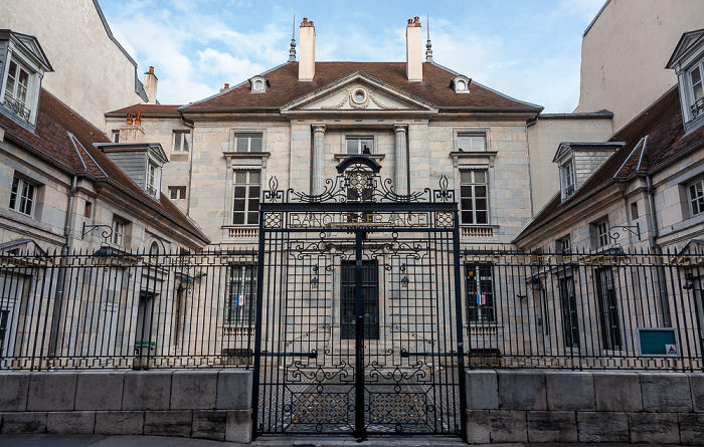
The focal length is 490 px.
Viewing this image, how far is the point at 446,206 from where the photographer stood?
7.59 meters

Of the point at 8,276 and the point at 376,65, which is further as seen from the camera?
the point at 376,65

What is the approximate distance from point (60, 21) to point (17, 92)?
862cm

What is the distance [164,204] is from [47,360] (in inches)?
470

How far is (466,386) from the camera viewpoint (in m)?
6.75

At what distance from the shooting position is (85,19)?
66.6 feet

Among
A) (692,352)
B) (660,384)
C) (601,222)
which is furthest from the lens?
(601,222)

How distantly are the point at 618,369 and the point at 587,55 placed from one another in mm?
21144

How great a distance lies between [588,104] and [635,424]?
20955mm

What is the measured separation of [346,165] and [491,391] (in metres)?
4.05

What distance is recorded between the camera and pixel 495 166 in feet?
65.9

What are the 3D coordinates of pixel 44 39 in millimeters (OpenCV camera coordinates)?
(-11034, -6609, 17688)

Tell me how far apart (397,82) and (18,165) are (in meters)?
15.6

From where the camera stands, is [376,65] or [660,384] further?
[376,65]

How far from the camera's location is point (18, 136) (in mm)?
10453

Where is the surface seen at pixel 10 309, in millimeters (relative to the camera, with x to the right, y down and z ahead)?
(-7312, 1852, 10547)

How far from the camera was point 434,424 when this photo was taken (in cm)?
675

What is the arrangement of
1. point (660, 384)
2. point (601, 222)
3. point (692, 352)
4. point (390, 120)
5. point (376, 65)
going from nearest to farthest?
point (660, 384) → point (692, 352) → point (601, 222) → point (390, 120) → point (376, 65)

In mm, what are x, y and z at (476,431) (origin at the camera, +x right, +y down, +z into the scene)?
(1663, 2787, 6594)

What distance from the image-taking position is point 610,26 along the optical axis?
21484mm

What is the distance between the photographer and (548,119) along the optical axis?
21281 mm

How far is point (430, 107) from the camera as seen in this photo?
19.7 m
